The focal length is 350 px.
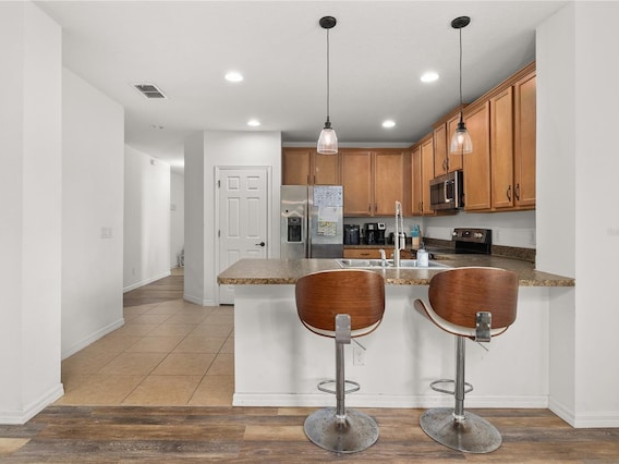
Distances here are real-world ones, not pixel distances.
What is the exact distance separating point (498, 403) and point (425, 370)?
53 centimetres

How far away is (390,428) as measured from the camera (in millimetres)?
2145

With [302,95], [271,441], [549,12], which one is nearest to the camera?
[271,441]

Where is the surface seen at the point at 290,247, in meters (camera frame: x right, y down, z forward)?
(-0.27, 0.22, 4.93)

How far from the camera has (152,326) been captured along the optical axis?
4.21m

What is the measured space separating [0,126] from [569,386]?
3840 mm

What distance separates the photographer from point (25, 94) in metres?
2.10

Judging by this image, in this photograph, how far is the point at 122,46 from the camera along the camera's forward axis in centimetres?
270

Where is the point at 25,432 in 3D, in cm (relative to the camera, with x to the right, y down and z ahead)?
(-167, 118, 202)

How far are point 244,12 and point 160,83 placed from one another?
1492 mm

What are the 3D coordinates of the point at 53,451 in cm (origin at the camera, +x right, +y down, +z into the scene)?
(-139, 119, 187)

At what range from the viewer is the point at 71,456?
183 centimetres

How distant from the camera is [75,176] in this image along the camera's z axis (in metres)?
3.29

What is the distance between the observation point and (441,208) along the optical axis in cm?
420

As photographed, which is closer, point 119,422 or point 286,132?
point 119,422

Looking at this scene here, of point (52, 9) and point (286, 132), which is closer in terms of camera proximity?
point (52, 9)

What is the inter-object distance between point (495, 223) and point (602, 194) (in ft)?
5.27

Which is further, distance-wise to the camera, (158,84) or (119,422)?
(158,84)

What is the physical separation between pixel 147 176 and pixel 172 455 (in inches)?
247

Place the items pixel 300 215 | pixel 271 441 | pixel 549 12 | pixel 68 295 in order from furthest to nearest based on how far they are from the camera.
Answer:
pixel 300 215, pixel 68 295, pixel 549 12, pixel 271 441

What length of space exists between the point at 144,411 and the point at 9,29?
2.53 m

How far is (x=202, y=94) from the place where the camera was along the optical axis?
368 cm

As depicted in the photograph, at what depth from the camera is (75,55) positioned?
112 inches
